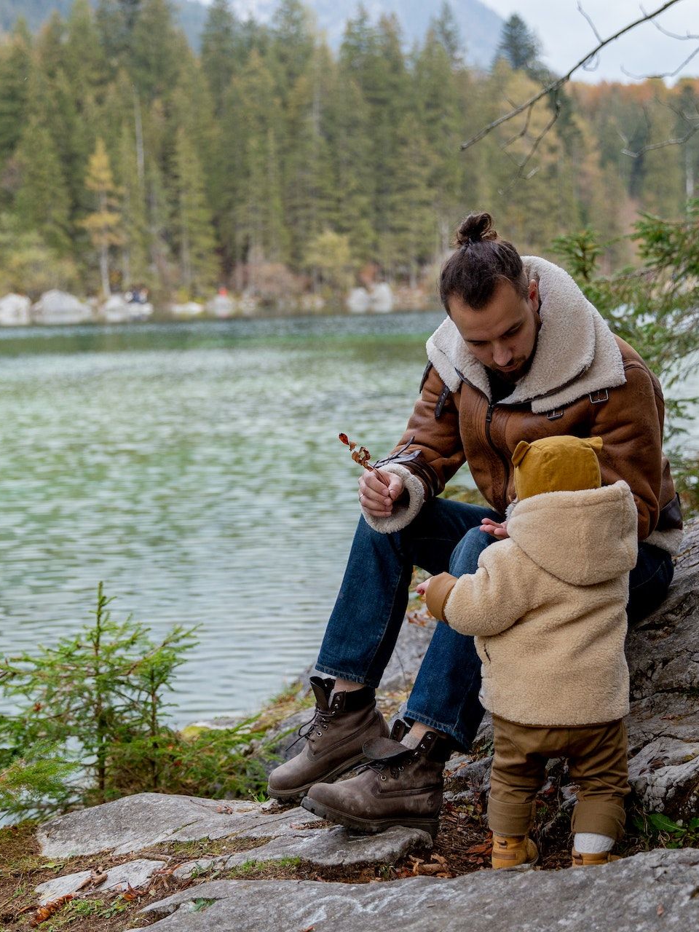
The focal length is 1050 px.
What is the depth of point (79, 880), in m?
2.770
